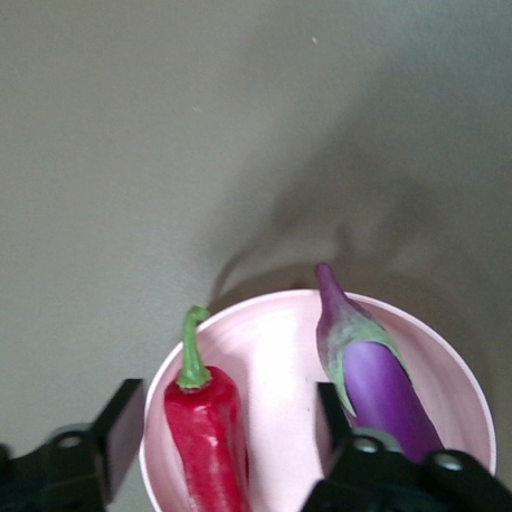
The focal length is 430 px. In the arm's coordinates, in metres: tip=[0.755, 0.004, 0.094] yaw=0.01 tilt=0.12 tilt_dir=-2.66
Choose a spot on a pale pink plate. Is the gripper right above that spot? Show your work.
Pale pink plate: pixel (277, 343)
Going straight down, the gripper lands at: (256, 338)
Offset right in the picture ≈ 0.012 m
Offset up in the picture ≈ -0.004 m
Picture right, in the arm's axes = (cos(yaw), sin(yaw)) = (cos(0.01), sin(0.01)) = (1.000, 0.010)
Picture up, in the arm's axes = (-sin(yaw), cos(yaw)) = (-0.010, 1.000)
Move = offset right × picture right + offset up × picture up = 0.012 × (1.000, 0.010) + (-0.004) × (-0.010, 1.000) = (0.012, -0.004) m
Goal = tip + move = (0.755, 0.004) + (0.012, -0.004) = (0.767, 0.000) m
Length of the move = √(0.012² + (-0.004)²) = 0.013 m
Lined up (within 0.02 m)? 0.013 < 0.02, so yes
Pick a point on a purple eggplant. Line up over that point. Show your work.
Purple eggplant: pixel (378, 387)
Going straight down, the gripper lands at: (256, 338)
Offset right in the picture ≈ 0.062 m
Offset up in the picture ≈ -0.008 m
Picture right, in the arm's axes = (cos(yaw), sin(yaw)) = (cos(0.01), sin(0.01)) = (1.000, 0.010)
Picture up, in the arm's axes = (-sin(yaw), cos(yaw)) = (-0.010, 1.000)
Move = offset right × picture right + offset up × picture up = 0.062 × (1.000, 0.010) + (-0.008) × (-0.010, 1.000) = (0.062, -0.007) m
Goal = tip + move = (0.755, 0.004) + (0.062, -0.007) = (0.817, -0.003) m
Length of the move = √(0.062² + (-0.007)²) = 0.062 m
Lined up before moving (within 0.02 m)? 0.062 ≥ 0.02, so no
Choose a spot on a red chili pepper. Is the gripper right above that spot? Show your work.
Red chili pepper: pixel (208, 435)
Going straight down, the gripper lands at: (256, 338)
Offset right in the picture ≈ -0.023 m
Offset up in the picture ≈ -0.043 m
Picture right, in the arm's axes = (cos(yaw), sin(yaw)) = (cos(0.01), sin(0.01)) = (1.000, 0.010)
Picture up, in the arm's axes = (-sin(yaw), cos(yaw)) = (-0.010, 1.000)
Move = offset right × picture right + offset up × picture up = -0.023 × (1.000, 0.010) + (-0.043) × (-0.010, 1.000) = (-0.023, -0.043) m
Goal = tip + move = (0.755, 0.004) + (-0.023, -0.043) = (0.732, -0.039) m
Length of the move = √((-0.023)² + (-0.043)²) = 0.049 m
Lined up (within 0.02 m)? 0.049 ≥ 0.02, so no
